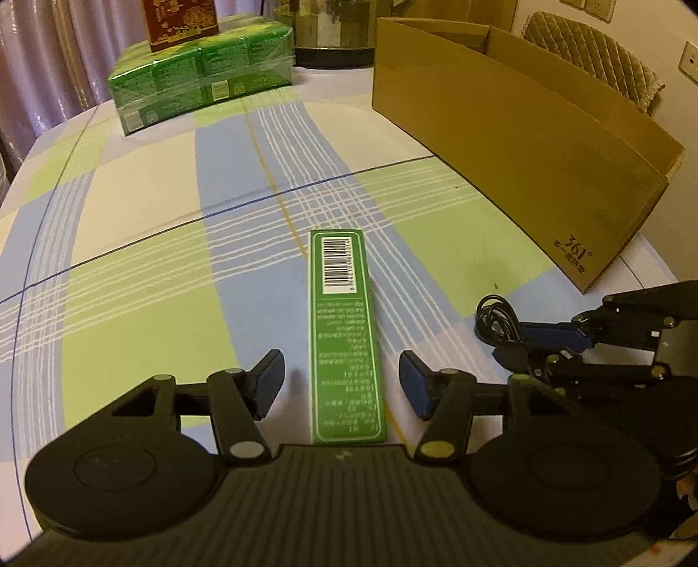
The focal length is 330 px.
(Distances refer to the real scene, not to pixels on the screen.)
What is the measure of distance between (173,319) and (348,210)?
0.540ft

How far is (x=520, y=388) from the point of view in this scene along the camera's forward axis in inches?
3.27

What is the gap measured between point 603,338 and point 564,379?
0.168 feet

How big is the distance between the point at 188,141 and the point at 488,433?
1.353 ft

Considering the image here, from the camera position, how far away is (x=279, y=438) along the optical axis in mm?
165

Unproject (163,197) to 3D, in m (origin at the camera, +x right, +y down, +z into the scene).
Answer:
(-0.177, -0.079, 0.279)

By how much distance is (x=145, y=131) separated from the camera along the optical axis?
1.179 feet

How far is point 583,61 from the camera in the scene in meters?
0.502

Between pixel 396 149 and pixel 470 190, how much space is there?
94 millimetres

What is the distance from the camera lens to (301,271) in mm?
234

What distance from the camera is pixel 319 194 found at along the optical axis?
0.282 m

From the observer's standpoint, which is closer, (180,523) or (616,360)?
(180,523)

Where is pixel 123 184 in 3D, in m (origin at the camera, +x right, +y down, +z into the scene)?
(-0.246, -0.105, 0.293)

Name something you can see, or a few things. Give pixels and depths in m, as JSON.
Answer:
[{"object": "table", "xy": [144, 192], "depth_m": 0.285}]

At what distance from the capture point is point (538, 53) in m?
0.306

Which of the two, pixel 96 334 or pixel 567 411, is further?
pixel 96 334

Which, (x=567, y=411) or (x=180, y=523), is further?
(x=567, y=411)

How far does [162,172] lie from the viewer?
30.3 centimetres
